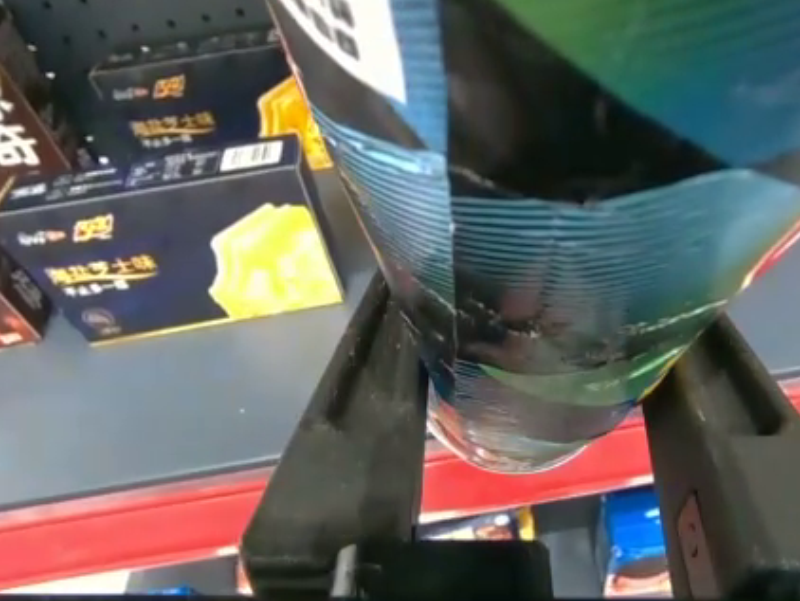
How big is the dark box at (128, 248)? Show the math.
Physical span ≈ 15.5 cm
Opposite edges: (26, 266), (319, 217)
Span in pixels = √((319 − 26)² + (266 − 217)²) = 297 px
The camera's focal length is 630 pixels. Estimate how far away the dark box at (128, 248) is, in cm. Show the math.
Depth = focal length × physical span / span in pixels = 630 × 15.5 / 297 = 32.9 cm
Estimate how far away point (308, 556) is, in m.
0.07
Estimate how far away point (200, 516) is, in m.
0.32
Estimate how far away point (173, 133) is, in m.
0.44
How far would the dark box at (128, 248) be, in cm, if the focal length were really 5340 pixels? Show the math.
Depth = focal length × physical span / span in pixels = 5340 × 15.5 / 297 = 278.7 cm
